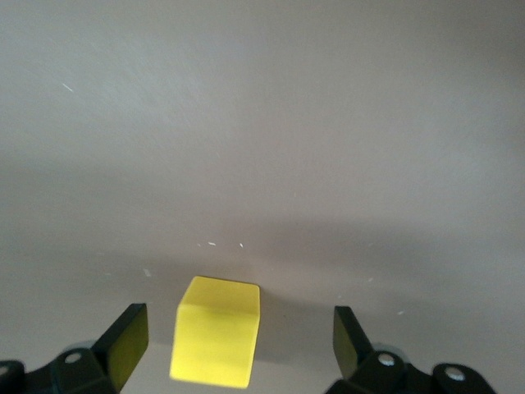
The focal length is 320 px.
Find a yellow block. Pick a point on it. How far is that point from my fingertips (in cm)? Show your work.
Where the fingertips would meet: at (243, 313), depth: about 16.4 cm
Yellow block: at (216, 343), depth: about 19.5 cm
Forward = object depth - fingertip depth = 19.5 - 16.4 = 3.1 cm
Right of the fingertips: about -1.9 cm
Down from the fingertips: about 3.0 cm
Total distance = sqrt(forward^2 + right^2 + down^2) = sqrt(3.1^2 + (-1.9)^2 + 3.0^2) = 4.7 cm
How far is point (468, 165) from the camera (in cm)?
22.6
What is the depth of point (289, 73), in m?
0.22
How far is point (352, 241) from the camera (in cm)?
23.3
